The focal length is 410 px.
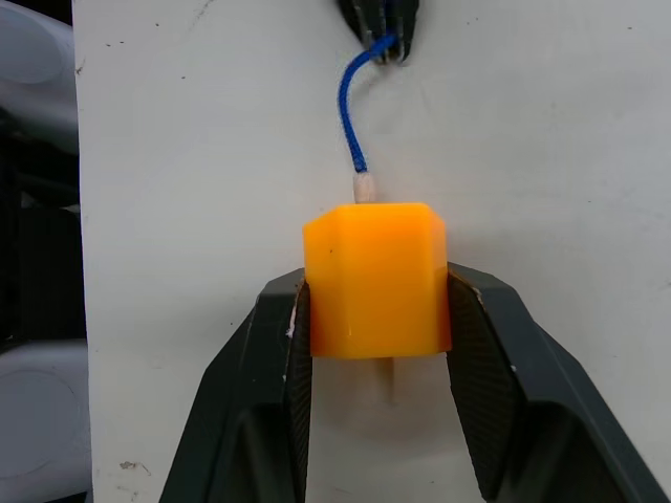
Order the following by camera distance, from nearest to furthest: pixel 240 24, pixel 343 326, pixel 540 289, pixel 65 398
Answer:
pixel 343 326
pixel 540 289
pixel 240 24
pixel 65 398

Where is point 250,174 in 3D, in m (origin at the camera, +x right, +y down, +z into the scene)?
(-0.023, -0.020, 0.112)

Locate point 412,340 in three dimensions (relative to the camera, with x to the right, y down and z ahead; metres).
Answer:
(0.015, 0.017, 0.077)

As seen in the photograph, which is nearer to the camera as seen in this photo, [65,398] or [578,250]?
[578,250]

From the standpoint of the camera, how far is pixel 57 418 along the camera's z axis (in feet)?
0.76

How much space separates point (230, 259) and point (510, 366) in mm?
73

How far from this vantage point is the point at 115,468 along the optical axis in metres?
0.10

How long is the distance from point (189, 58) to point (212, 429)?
0.11 meters

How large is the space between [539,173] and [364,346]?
2.65 inches

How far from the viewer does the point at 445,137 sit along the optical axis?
109 mm

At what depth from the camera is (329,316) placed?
0.267ft

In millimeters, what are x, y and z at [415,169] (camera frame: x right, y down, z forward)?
(21, -21, 108)

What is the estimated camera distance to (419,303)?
78 mm

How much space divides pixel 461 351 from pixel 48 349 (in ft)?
0.89

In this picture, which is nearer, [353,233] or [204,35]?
[353,233]

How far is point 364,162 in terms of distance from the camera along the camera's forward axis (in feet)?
0.35

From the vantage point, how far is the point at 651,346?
0.317 feet

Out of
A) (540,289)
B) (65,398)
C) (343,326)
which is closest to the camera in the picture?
(343,326)

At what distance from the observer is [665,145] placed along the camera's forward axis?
0.346 ft

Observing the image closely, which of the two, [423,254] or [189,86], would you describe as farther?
[189,86]

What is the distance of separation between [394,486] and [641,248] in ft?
0.27

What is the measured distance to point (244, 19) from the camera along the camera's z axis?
0.12m

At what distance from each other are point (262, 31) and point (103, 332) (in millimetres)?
96
